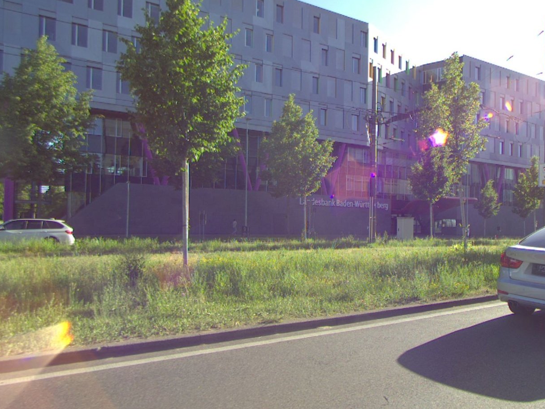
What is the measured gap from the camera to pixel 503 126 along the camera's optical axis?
76.5m

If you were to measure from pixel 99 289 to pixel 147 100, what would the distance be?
4230mm

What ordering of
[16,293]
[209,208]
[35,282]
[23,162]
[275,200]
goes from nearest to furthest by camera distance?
[16,293]
[35,282]
[23,162]
[209,208]
[275,200]

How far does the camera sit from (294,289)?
781 cm

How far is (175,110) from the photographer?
32.8ft

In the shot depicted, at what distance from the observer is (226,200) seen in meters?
50.0

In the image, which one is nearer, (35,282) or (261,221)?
(35,282)

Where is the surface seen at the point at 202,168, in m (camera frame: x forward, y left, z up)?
(36.63, 5.72, 2.84)

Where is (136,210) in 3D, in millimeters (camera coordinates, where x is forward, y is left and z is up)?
(45165, 13825, -568)

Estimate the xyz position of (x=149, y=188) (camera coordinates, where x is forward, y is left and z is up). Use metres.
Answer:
(45.83, 12.70, 1.57)

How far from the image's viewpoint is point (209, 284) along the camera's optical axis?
8.51 meters

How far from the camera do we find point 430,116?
1501cm

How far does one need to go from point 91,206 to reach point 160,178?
7.30 m

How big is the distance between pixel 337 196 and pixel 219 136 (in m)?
48.0

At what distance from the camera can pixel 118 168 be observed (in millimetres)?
46609

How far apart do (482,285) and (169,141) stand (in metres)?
7.17

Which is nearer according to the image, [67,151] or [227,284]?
[227,284]

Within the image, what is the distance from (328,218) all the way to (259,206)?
33.3 feet

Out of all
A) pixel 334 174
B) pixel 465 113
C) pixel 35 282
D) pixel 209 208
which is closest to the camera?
pixel 35 282

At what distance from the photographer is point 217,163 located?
37.4 m

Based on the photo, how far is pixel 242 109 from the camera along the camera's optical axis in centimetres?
1141

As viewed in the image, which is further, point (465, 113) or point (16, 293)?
point (465, 113)

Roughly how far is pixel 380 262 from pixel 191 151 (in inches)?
200
